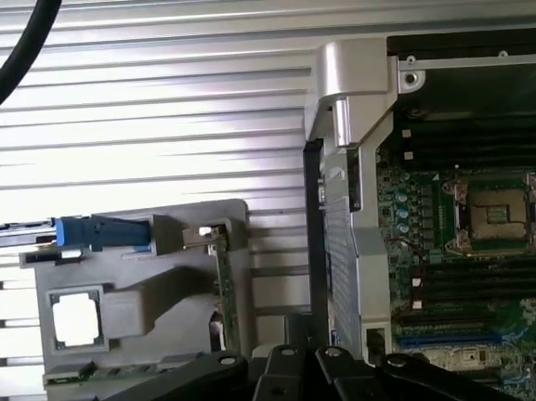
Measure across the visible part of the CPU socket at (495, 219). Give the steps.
True size ≈ 7.5 cm
Opposite edges: (493, 175), (497, 255)
Apparent size = sqrt((497 - 493)^2 + (255 - 175)^2) = 80 px
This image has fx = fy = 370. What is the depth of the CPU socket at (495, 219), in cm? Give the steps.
Distance = focal length * true size / apparent size = 370 * 7.5 / 80 = 34.7 cm
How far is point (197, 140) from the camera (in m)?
0.37
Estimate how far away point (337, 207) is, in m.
0.26
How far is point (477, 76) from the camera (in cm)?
22.1
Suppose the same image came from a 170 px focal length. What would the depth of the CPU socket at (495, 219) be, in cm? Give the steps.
Distance = focal length * true size / apparent size = 170 * 7.5 / 80 = 15.9 cm
